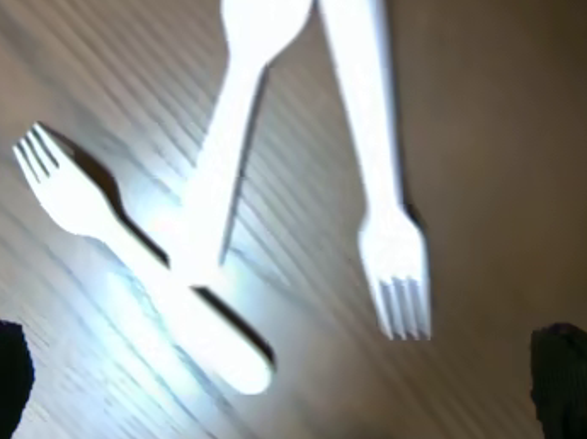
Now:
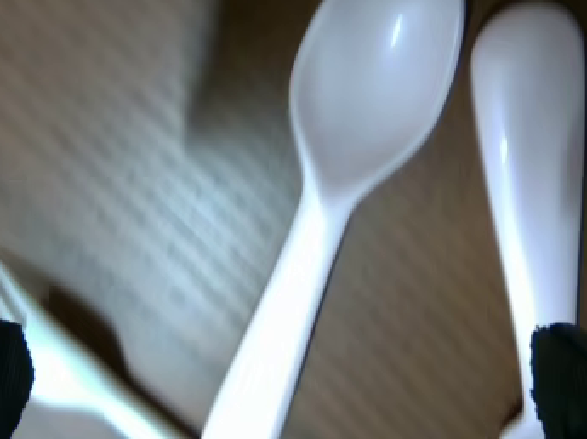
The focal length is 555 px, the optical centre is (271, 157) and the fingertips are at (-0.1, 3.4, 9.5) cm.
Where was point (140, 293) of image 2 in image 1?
[134, 152]
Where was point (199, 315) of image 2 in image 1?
[172, 164]
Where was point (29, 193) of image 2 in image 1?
[67, 82]
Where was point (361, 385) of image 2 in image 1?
[273, 207]
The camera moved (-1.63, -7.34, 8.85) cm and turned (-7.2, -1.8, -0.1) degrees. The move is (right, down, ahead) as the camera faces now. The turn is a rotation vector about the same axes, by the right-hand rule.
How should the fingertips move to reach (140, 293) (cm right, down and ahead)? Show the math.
Same point in image 1: (134, 152)
Lens distortion: small
Corrected for the turn = (134, 152) rotated by (7.2, 1.8, 0.1) degrees = (151, 82)
Shift in y = 82 - 293 = -211 px
Pixels from centre = 82 - 157 = -75 px
Depth = (focal length * move down - pixels from centre * move ahead) / shift = (555 * (-7.34) - (-75) * 8.85) / (-211) = (-4073.7 - (-663.75)) / (-211) = -3409.95 / (-211) = 16.2 cm
Right of the camera = (x - centre x) * depth / focal length = (140 - 271) * 16.2 / 555 = -3.8 cm
Down from the camera = (y - centre y) * depth / focal length = (293 - 157) * 16.2 / 555 = 4.0 cm
From the fingertips = (right, down, depth) - fingertips = (-3.8, 4.0, 16.2) - (-0.1, 3.4, 9.5) = (-3.7, 0.6, 6.7) cm
Between the fingers? no
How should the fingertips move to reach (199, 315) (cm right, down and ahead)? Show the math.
Same point in image 1: (172, 164)
Lens distortion: small
Corrected for the turn = (172, 164) rotated by (7.2, 1.8, 0.1) degrees = (189, 94)
Shift in y = 94 - 315 = -221 px
Pixels from centre = 94 - 157 = -63 px
Depth = (focal length * move down - pixels from centre * move ahead) / shift = (555 * (-7.34) - (-63) * 8.85) / (-221) = (-4073.7 - (-557.55)) / (-221) = -3516.15 / (-221) = 15.9 cm
Right of the camera = (x - centre x) * depth / focal length = (199 - 271) * 15.9 / 555 = -2.1 cm
Down from the camera = (y - centre y) * depth / focal length = (315 - 157) * 15.9 / 555 = 4.5 cm
From the fingertips = (right, down, depth) - fingertips = (-2.1, 4.5, 15.9) - (-0.1, 3.4, 9.5) = (-2.0, 1.1, 6.4) cm
Between the fingers? no
